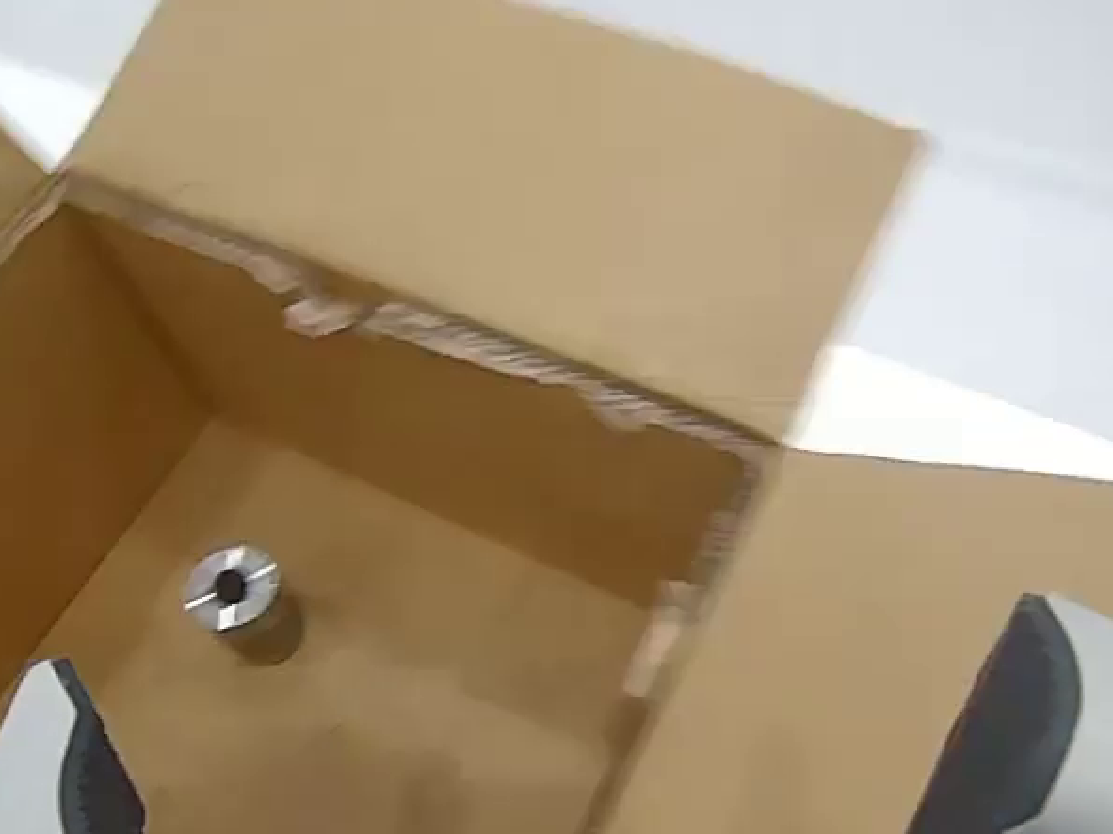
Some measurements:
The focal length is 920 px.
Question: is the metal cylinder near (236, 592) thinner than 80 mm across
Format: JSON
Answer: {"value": true}

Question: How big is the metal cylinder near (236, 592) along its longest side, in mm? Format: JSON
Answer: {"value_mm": 58}

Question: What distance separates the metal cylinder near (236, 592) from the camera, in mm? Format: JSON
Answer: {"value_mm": 396}

